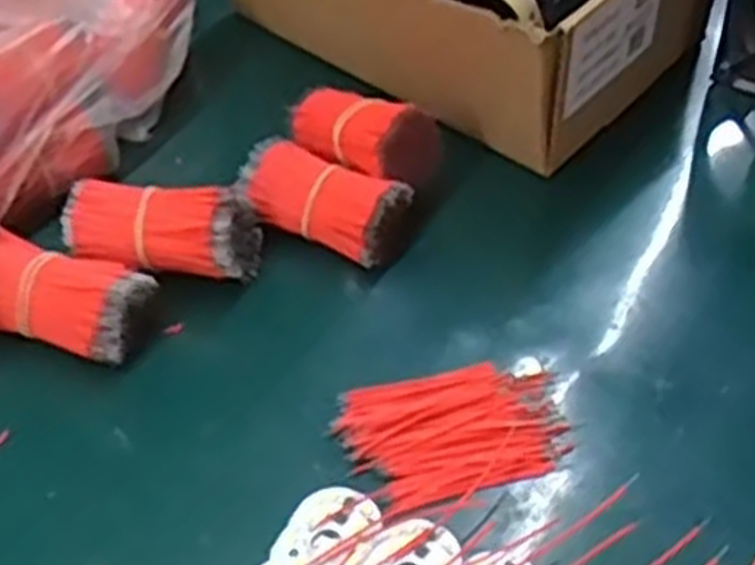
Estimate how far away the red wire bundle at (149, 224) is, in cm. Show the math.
Opposite edges: (61, 218), (262, 237)
Real span ≈ 8.4 cm
Apparent span = √((262 - 61)² + (237 - 218)²) = 202 px
Focal length ≈ 1070 px
Depth = focal length × real span / apparent span = 1070 × 8.4 / 202 = 44.5 cm
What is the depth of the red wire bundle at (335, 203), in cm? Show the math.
Opposite edges: (240, 171), (404, 234)
Real span ≈ 7.7 cm
Apparent span = √((404 - 240)² + (234 - 171)²) = 176 px
Depth = focal length × real span / apparent span = 1070 × 7.7 / 176 = 46.8 cm
